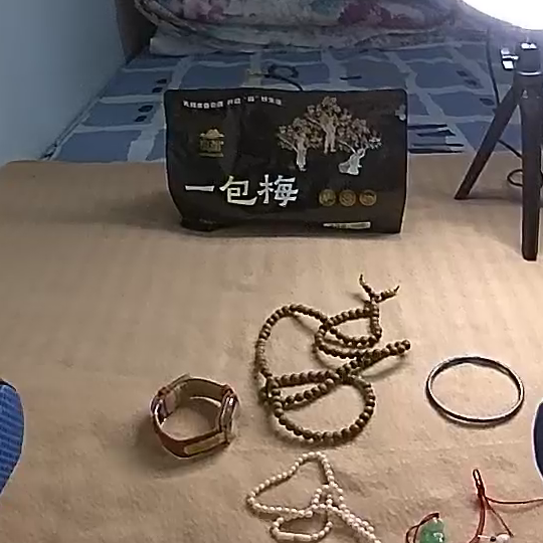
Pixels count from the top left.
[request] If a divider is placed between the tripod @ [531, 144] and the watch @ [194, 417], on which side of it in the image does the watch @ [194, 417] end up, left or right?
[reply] Left.
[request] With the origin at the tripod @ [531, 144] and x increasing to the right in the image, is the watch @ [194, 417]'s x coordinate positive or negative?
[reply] Negative.
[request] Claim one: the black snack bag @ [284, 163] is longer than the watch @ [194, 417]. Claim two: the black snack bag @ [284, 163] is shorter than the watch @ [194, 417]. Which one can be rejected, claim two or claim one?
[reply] Claim two.
